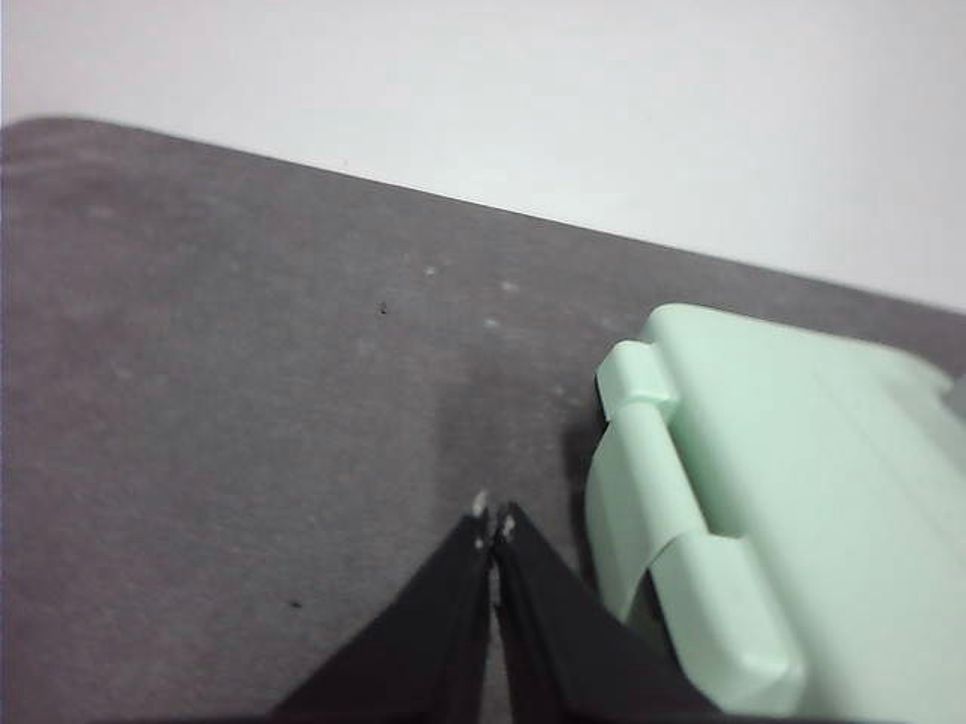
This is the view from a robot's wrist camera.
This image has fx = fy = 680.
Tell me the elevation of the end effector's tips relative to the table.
0.131 m
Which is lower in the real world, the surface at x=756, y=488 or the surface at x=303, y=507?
The surface at x=303, y=507
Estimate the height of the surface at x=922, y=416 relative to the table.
0.089 m
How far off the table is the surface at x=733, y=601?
0.080 m
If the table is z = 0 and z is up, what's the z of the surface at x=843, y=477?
0.089 m
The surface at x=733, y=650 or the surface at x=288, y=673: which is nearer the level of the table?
The surface at x=288, y=673
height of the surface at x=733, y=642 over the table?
0.079 m
